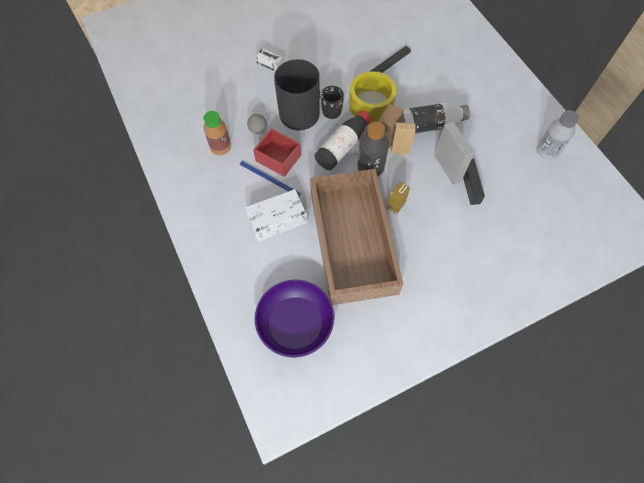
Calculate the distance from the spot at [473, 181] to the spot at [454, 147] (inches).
3 inches
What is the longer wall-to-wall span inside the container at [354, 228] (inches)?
8 inches
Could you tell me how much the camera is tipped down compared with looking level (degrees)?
65°
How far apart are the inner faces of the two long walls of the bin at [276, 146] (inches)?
2 inches
